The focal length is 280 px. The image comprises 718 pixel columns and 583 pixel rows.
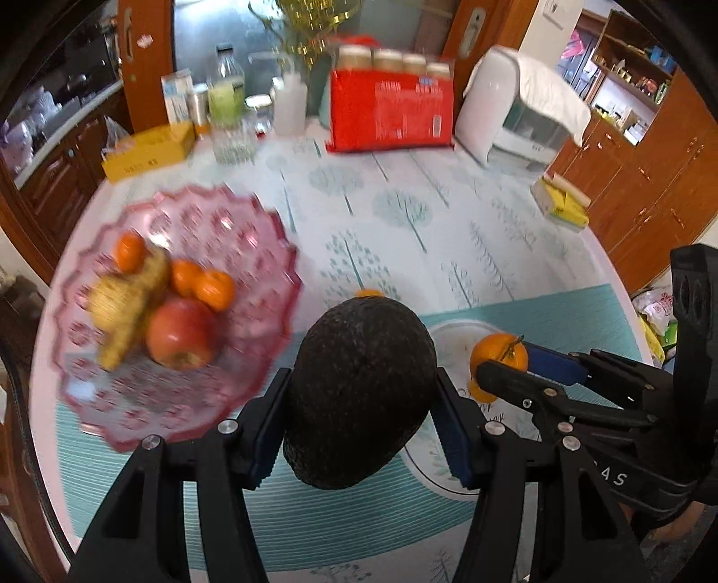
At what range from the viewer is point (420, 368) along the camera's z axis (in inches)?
3.98

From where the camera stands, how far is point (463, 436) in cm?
7.4

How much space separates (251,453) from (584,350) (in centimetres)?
47.5

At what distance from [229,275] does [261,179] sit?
19.6cm

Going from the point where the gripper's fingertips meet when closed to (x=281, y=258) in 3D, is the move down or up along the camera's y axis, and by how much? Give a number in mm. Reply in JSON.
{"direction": "up", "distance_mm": 75}

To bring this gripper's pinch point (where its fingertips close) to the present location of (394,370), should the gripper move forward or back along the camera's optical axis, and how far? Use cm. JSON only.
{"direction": "back", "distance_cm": 3.7}

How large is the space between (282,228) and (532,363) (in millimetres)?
234

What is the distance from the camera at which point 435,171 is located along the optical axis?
0.470m

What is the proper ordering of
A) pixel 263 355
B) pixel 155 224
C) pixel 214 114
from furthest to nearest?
pixel 214 114, pixel 155 224, pixel 263 355

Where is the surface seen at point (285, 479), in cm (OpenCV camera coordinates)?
(-6.3, 15.1, 19.9)

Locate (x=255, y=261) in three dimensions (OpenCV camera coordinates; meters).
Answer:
(-0.100, -0.042, 0.255)

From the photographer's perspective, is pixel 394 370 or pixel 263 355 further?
pixel 263 355

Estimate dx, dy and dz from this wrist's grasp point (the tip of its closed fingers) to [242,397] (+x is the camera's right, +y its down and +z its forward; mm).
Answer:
(-76, 27, 34)

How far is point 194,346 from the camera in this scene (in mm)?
193

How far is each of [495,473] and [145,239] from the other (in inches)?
14.43

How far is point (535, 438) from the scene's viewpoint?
0.250m

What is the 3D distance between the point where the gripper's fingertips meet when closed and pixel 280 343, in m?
0.079

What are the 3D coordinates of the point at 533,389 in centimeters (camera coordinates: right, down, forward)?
(8.8, 4.2, 11.3)

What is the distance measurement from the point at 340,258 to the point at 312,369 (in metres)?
0.246

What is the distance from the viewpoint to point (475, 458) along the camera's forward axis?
0.066 meters

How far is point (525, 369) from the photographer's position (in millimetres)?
148

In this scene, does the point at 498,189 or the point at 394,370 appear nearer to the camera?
the point at 394,370

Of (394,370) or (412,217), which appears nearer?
(394,370)

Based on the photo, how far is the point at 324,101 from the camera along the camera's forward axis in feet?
1.491

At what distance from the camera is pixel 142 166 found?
34.5cm

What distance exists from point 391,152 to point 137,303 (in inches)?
19.28

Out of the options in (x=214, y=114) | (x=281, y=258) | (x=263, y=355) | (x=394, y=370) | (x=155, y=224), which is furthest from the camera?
(x=214, y=114)
